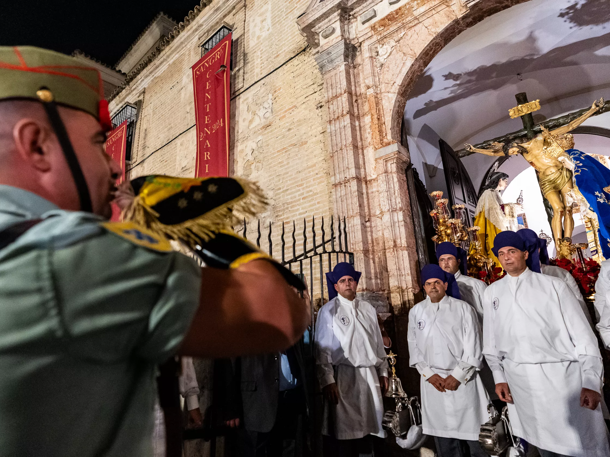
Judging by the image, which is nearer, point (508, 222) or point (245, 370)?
point (245, 370)

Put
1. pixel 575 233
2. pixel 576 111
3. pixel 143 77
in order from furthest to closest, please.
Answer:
pixel 575 233
pixel 143 77
pixel 576 111

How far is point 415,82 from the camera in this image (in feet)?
21.3

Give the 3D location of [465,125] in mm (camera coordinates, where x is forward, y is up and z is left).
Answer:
(9809, 2576, -3986)

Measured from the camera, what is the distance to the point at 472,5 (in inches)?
208

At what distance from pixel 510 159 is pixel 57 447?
42.9 feet

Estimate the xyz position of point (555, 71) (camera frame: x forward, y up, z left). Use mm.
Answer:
(8572, 3378, -5357)

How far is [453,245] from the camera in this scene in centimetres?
466

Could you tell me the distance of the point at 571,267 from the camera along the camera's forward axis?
4.54 m

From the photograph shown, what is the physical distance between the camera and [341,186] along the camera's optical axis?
5637 mm

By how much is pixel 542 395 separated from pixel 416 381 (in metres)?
1.47

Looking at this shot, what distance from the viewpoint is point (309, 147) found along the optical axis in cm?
666

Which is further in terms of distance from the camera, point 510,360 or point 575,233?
point 575,233

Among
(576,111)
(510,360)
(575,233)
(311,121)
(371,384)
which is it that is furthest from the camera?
(575,233)

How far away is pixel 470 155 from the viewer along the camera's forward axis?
35.8 feet

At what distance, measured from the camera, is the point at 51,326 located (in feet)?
1.68

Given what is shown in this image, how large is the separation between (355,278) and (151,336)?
3.81 metres

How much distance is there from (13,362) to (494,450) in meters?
3.14

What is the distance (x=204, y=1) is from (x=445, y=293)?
387 inches

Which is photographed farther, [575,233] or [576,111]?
[575,233]

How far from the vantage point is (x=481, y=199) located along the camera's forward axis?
7938 millimetres

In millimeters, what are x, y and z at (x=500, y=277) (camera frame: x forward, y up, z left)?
(4477, -561, -2206)

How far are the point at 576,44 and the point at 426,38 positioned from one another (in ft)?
13.3
